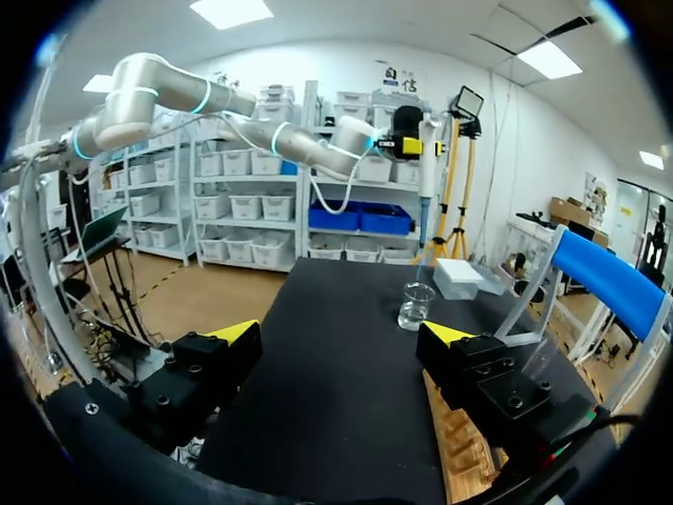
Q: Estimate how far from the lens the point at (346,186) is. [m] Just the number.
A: 2.257
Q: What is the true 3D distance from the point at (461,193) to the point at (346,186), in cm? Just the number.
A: 127.2
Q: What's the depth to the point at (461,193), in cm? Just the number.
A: 214.4
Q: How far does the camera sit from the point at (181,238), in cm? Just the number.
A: 198.4
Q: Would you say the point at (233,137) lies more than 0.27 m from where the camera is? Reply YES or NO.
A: YES.
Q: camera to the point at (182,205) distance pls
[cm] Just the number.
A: 220.7
